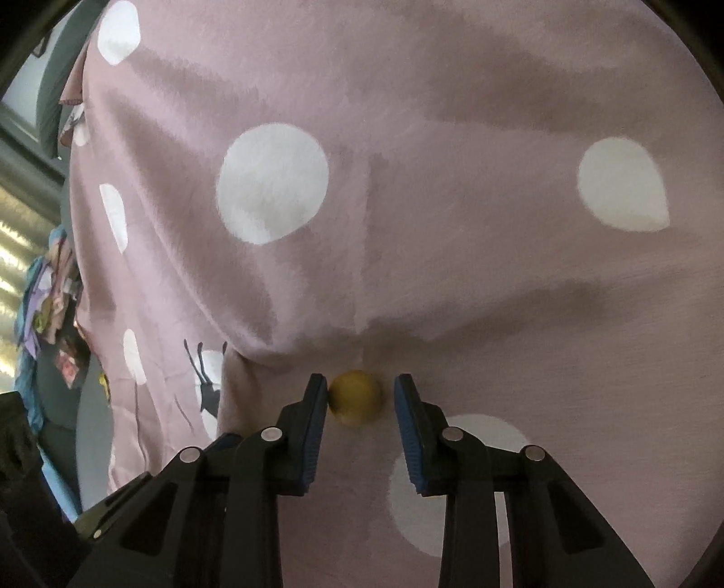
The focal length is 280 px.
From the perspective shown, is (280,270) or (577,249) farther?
(280,270)

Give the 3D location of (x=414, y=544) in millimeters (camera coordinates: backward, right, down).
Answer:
(-94, 25, 108)

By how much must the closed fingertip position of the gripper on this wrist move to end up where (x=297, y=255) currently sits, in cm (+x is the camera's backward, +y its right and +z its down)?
(-0.2, -3.2, -6.3)

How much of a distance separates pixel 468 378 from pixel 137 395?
0.367m

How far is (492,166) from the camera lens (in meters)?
0.112

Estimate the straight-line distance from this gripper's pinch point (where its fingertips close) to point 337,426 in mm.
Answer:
29

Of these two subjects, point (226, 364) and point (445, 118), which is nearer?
point (445, 118)

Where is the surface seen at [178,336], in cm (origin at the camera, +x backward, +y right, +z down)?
(-18.8, -14.5, 2.1)

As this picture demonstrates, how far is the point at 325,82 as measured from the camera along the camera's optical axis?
0.337 feet

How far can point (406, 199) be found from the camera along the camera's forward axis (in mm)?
118

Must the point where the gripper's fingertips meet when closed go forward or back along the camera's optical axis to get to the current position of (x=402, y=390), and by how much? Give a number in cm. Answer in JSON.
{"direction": "back", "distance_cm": 2.3}

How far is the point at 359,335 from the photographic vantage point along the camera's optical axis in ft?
0.401

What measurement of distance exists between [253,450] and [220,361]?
123 mm

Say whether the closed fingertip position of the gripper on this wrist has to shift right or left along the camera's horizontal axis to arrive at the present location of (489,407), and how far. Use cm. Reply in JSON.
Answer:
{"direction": "right", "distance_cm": 5.4}

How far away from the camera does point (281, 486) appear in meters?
0.065

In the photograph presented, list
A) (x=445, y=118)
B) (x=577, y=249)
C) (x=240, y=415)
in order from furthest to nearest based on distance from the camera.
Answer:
(x=240, y=415), (x=445, y=118), (x=577, y=249)

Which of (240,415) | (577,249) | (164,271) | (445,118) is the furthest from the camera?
(164,271)

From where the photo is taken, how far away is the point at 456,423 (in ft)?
0.362

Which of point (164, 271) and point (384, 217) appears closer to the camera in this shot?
point (384, 217)

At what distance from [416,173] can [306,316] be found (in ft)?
0.282

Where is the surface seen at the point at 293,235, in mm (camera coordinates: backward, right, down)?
(-132, -33, -37)

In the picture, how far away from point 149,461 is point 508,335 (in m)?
0.365

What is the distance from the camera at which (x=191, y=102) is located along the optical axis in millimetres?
110

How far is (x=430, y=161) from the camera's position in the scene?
11.9 cm

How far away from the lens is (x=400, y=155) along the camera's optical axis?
0.401 feet

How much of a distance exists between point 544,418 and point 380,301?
0.087 metres

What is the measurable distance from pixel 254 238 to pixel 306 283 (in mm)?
41
